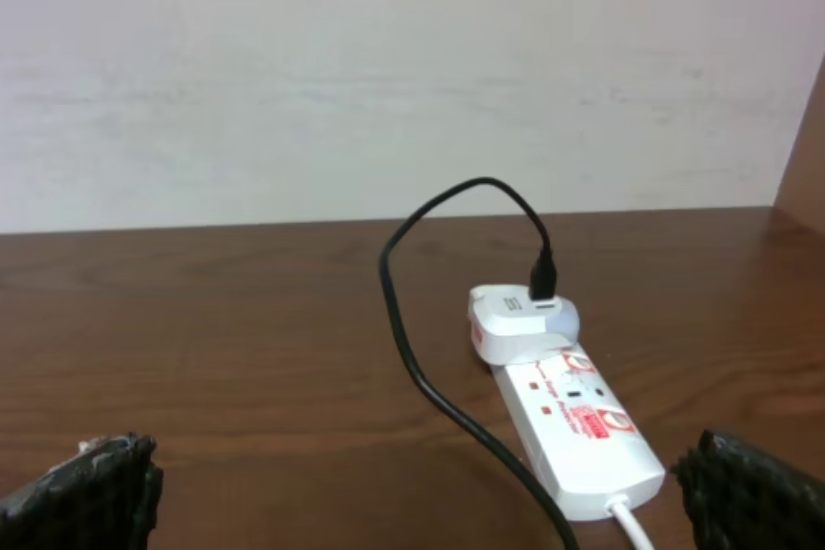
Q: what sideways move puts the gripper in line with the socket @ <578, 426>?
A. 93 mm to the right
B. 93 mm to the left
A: A
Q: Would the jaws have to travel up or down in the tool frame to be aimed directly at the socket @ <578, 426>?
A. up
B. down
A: B
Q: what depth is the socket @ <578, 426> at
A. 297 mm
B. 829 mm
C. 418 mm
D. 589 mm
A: A
